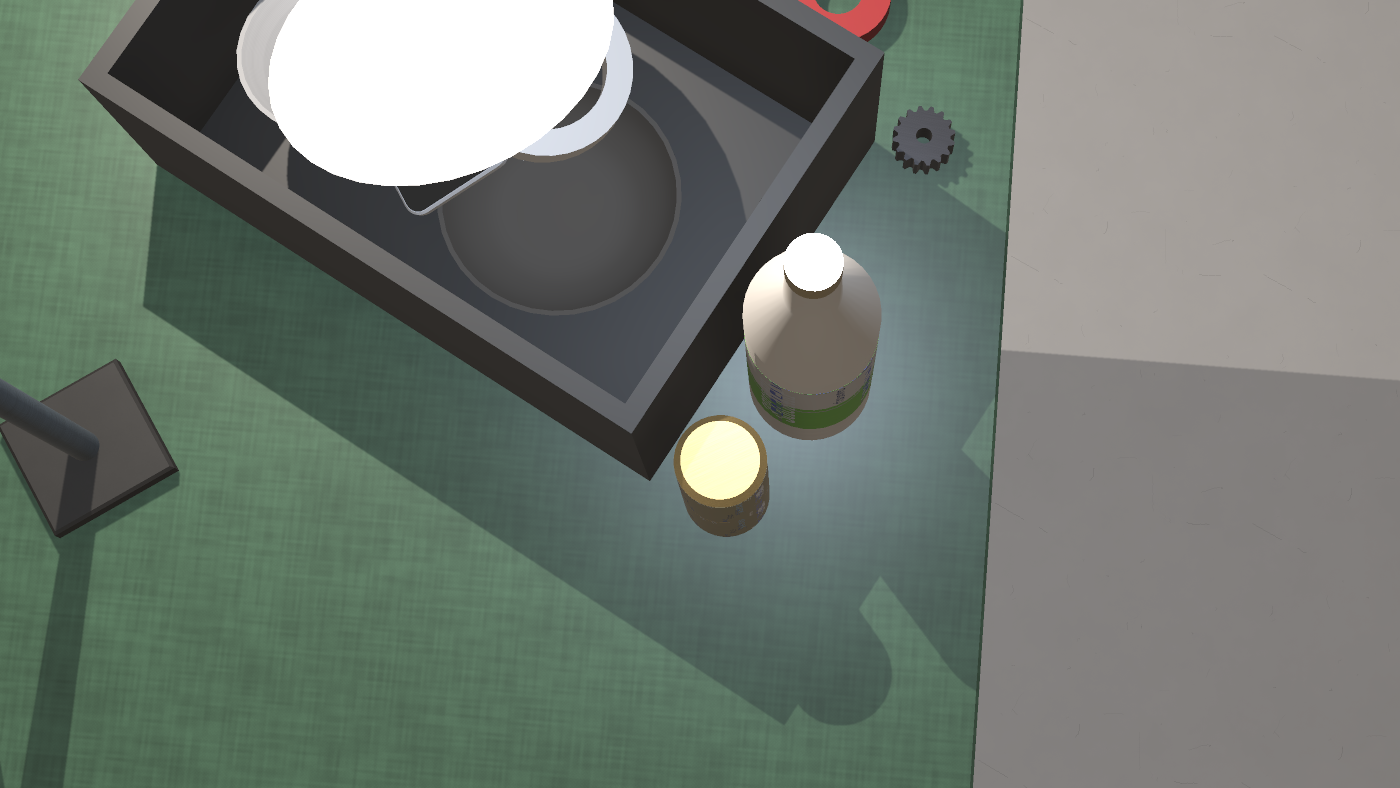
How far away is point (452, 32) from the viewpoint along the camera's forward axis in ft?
4.572

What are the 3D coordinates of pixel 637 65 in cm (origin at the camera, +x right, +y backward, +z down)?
(-4.0, -151.1, -21.1)

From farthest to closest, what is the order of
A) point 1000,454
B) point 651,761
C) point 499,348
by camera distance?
point 1000,454 > point 651,761 > point 499,348

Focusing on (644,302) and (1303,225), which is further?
(1303,225)

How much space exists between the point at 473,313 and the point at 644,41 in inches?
11.27

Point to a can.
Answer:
(723, 475)

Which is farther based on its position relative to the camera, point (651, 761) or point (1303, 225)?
point (1303, 225)

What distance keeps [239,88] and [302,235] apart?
183 millimetres

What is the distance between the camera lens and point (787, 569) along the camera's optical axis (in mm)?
1448

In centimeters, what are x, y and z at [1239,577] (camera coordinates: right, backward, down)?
(53.5, -233.9, 18.2)

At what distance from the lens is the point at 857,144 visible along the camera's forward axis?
1.439 metres

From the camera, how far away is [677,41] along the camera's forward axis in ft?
4.964

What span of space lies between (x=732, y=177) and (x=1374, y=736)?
1134mm

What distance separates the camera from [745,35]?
1.415 m

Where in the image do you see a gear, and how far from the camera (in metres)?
(925, 129), 1.481 metres

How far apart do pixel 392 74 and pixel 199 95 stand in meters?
0.164

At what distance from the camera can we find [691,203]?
1492mm

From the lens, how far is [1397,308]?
2384 mm

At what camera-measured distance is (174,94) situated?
1446mm
